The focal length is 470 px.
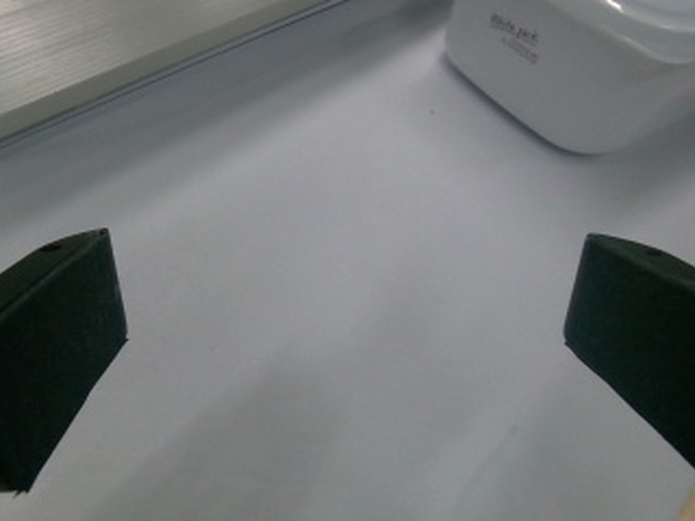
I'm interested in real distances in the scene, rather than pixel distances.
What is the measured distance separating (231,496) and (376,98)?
0.180m

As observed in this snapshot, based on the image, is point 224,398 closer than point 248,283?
Yes

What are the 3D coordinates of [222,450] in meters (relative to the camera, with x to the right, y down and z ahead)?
(-0.035, 0.054, 0.130)

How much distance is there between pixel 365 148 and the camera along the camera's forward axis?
0.206m

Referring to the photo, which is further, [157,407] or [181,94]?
[181,94]

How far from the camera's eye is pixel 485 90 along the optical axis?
23.4cm

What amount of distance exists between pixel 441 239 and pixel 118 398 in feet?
0.408

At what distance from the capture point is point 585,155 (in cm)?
22.2

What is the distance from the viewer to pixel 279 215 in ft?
0.590

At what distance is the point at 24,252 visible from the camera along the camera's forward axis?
156 mm

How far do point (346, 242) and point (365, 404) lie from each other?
0.200 ft

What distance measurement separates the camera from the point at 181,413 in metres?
0.134

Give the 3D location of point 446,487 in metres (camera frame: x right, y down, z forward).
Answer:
(0.027, 0.064, 0.134)

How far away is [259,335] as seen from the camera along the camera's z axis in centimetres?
15.1

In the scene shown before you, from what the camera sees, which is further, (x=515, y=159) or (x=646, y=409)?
(x=515, y=159)

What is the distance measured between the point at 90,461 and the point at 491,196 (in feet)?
0.562

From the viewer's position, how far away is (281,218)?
0.587 feet

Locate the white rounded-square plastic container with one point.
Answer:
(602, 74)
